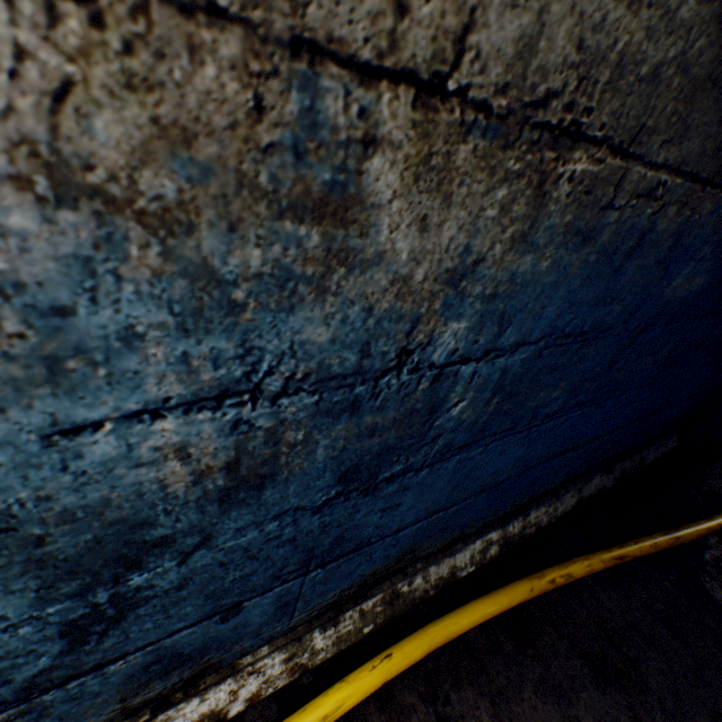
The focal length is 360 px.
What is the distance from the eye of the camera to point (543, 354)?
0.77 m

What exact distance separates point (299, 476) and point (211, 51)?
544 mm

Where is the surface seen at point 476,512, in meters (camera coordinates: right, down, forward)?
(0.44, 0.58, 1.38)

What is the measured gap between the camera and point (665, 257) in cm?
76

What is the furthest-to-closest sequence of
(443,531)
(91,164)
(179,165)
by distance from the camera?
1. (443,531)
2. (179,165)
3. (91,164)

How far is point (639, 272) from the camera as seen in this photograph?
2.45 ft

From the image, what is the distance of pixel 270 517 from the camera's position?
0.65m

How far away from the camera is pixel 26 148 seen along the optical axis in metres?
0.22

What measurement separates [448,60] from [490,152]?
107 mm

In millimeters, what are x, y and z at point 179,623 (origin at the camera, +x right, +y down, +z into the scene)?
(-370, 536, 738)

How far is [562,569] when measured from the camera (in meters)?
1.68

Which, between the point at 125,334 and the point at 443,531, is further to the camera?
the point at 443,531

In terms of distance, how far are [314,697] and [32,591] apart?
3.52 feet

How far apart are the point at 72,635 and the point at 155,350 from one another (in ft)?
1.88

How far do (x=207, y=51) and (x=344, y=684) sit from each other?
1.58 meters

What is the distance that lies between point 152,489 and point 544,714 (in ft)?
5.43

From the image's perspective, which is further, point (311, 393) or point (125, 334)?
point (311, 393)

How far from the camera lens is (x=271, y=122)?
0.90 feet

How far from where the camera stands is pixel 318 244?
36 centimetres

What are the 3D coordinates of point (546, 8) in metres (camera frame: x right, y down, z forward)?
(0.16, -0.31, 0.32)

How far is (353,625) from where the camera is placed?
1.30 meters

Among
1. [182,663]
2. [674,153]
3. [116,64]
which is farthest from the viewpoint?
[182,663]

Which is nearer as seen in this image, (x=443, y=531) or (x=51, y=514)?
(x=51, y=514)
